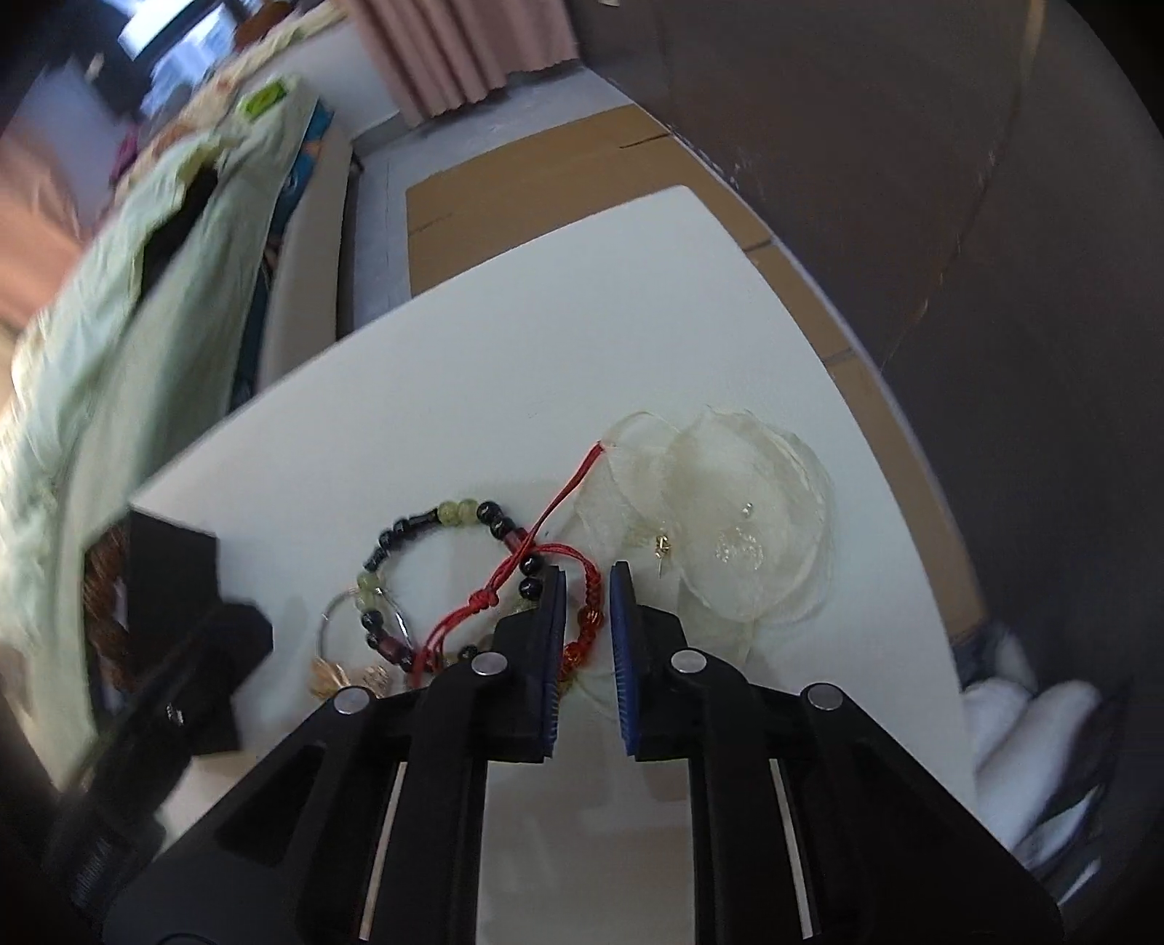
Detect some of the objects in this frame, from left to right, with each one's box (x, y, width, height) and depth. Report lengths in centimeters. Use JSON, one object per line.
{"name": "black beaded bracelet", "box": [356, 499, 188, 171], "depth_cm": 14.3}
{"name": "brown cardboard sheet", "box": [407, 105, 261, 128], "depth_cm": 95.4}
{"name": "brown cardboard sheet", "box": [407, 137, 363, 158], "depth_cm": 86.3}
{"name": "brown cardboard sheet", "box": [747, 244, 103, 117], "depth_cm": 60.7}
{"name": "brown cardboard sheet", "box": [828, 355, 158, 287], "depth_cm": 46.6}

